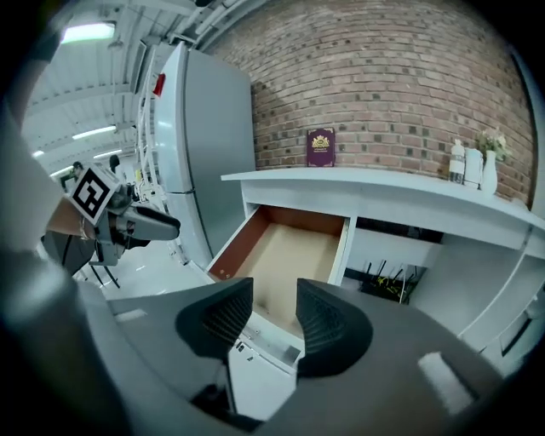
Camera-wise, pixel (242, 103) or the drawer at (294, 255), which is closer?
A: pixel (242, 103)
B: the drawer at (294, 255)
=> B
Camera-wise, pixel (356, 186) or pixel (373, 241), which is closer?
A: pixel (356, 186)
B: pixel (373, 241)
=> A
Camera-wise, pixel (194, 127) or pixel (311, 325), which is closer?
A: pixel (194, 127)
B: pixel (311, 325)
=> B
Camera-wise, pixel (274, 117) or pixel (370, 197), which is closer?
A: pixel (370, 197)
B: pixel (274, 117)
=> A
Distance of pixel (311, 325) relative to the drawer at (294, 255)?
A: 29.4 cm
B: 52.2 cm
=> A
